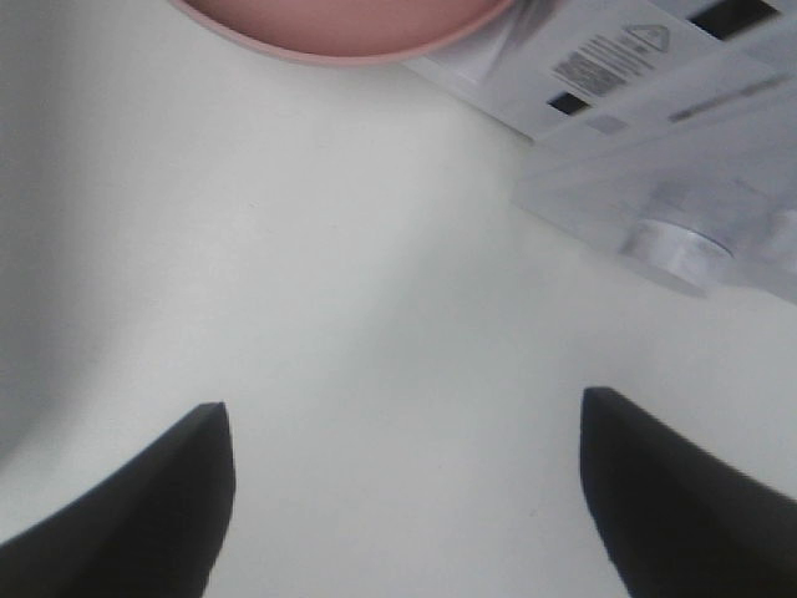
Question: left or right of the jaws: the pink plate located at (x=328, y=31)
1. right
2. left
Answer: 2

Question: If I want the jaws centered on the pink plate vertically in the wrist view, how far up or down do I go?
1. 75 mm down
2. 75 mm up
Answer: 2

Question: I need the approach-axis distance from the fingertips to the pink plate.
1. 389 mm
2. 208 mm
Answer: 2

